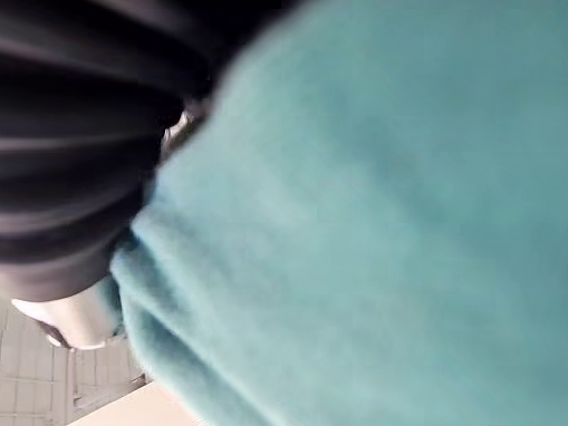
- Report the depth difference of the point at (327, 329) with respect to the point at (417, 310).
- ~3.7 cm.
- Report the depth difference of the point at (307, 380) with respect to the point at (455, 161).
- ~4.7 cm.
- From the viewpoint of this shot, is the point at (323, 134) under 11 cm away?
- Yes.
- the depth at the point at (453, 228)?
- ~6.3 cm.
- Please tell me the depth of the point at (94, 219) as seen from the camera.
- ~7.6 cm.
